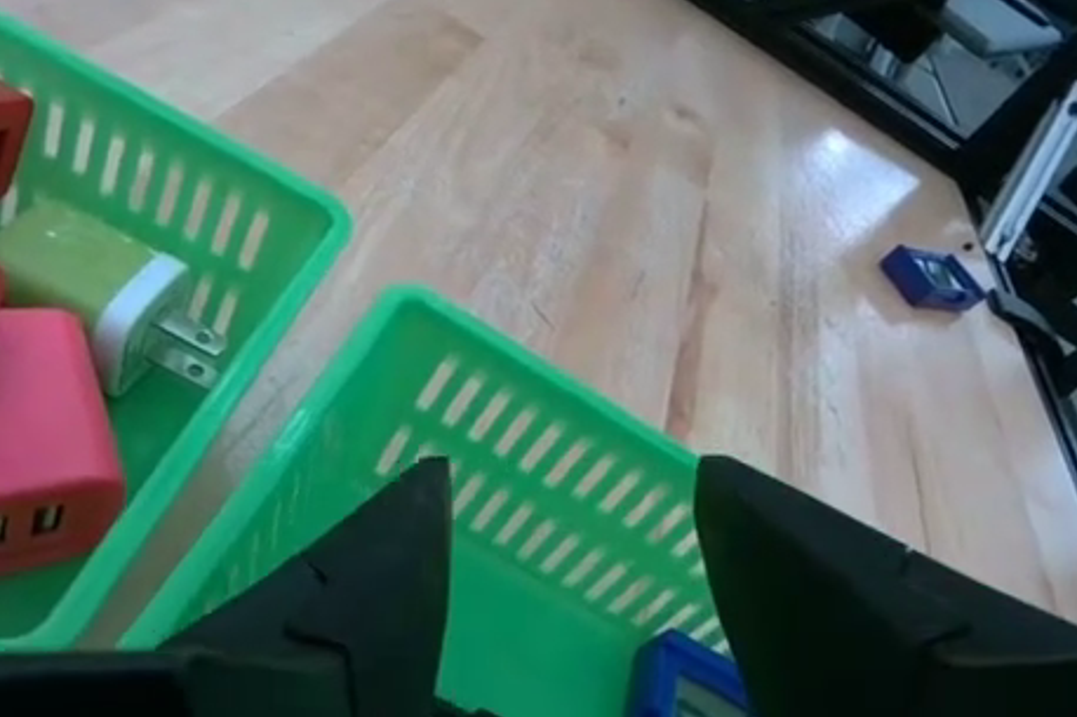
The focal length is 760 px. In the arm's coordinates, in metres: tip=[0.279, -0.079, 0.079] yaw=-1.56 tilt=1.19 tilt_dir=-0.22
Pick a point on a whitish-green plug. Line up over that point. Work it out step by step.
Whitish-green plug: at (95, 292)
Where the gripper would land: (350, 680)
Offset right in the image ≈ -0.075 m
Offset up in the image ≈ 0.056 m
Image right, in the arm's axes = (cos(yaw), sin(yaw)) = (cos(-1.56), sin(-1.56)) = (0.011, -1.000)
Image up, in the arm's axes = (-sin(yaw), cos(yaw)) = (1.000, 0.011)
Move = offset right × image right + offset up × image up = -0.075 × (0.011, -1.000) + 0.056 × (1.000, 0.011) = (0.055, 0.076) m
Goal = tip + move = (0.279, -0.079) + (0.055, 0.076) = (0.334, -0.003) m
Distance to move = √(0.055² + 0.076²) = 0.094 m
Lined up before the move (within 0.02 m)? 0.094 ≥ 0.02, so no
